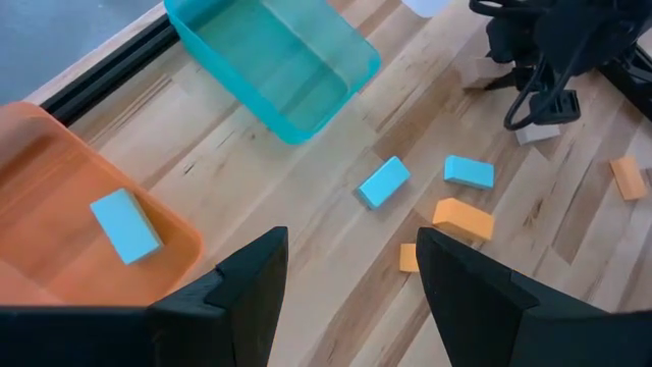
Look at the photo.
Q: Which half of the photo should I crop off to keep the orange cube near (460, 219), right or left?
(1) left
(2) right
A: (1) left
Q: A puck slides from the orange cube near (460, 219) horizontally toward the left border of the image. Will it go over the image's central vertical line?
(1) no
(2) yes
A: (2) yes
